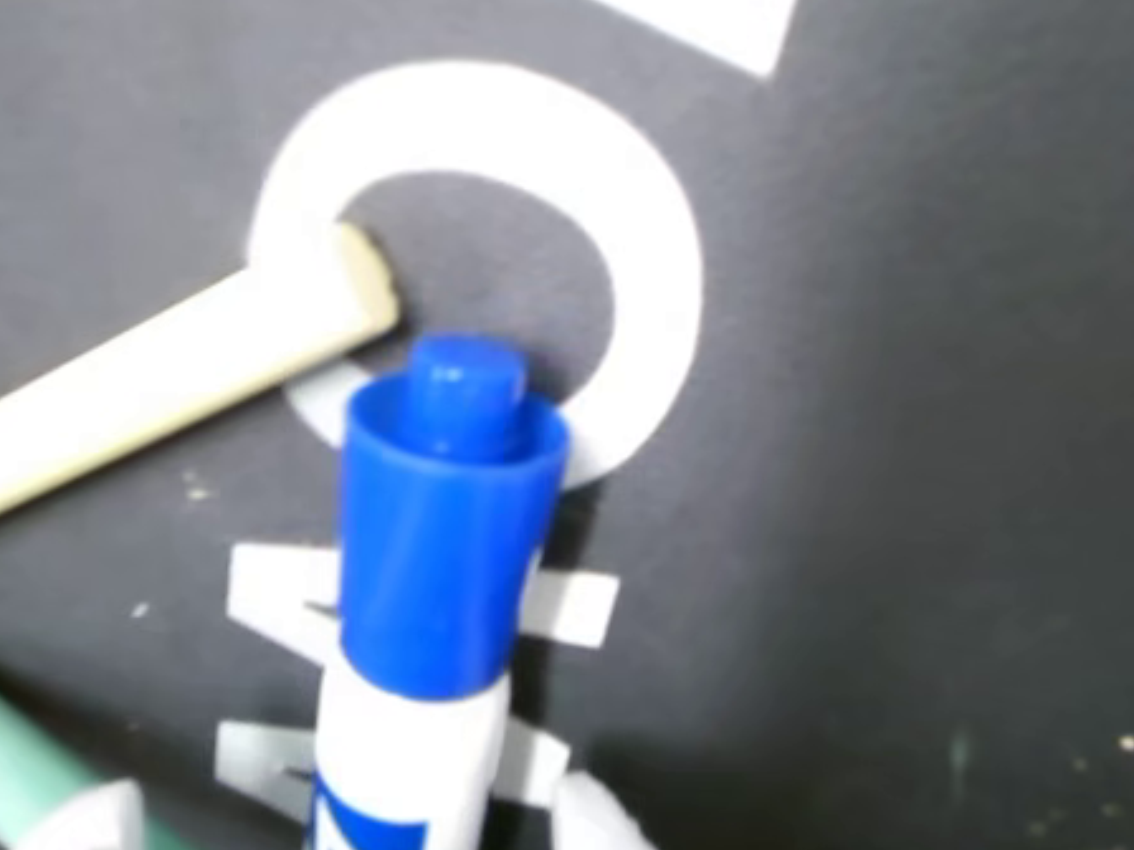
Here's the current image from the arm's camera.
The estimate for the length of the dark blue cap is 3 cm.
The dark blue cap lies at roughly 7 cm from the camera.
